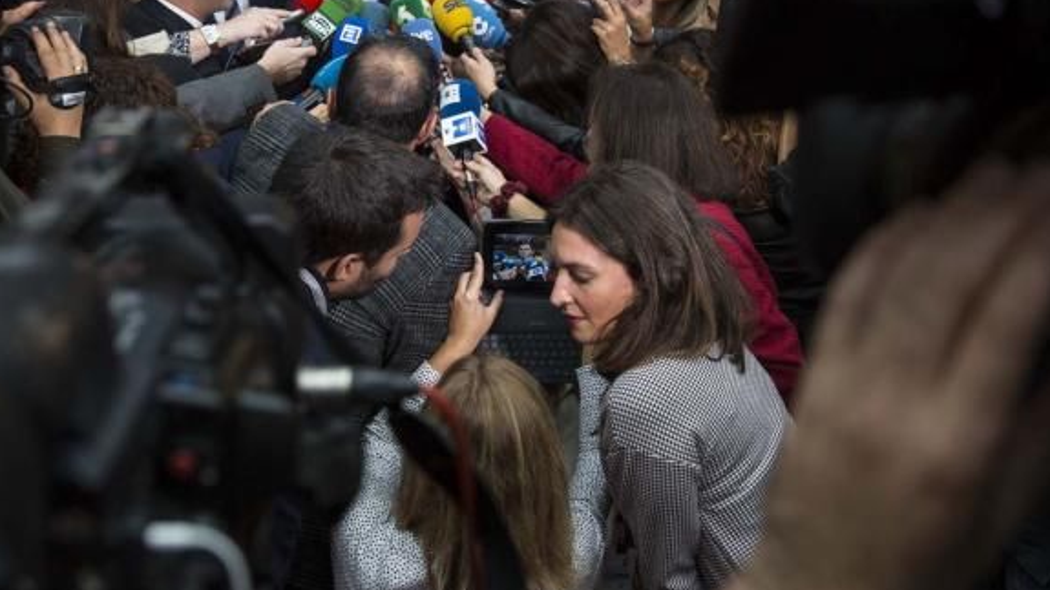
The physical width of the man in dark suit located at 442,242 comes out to 0.43 metres.
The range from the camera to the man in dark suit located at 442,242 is 3.53 metres.
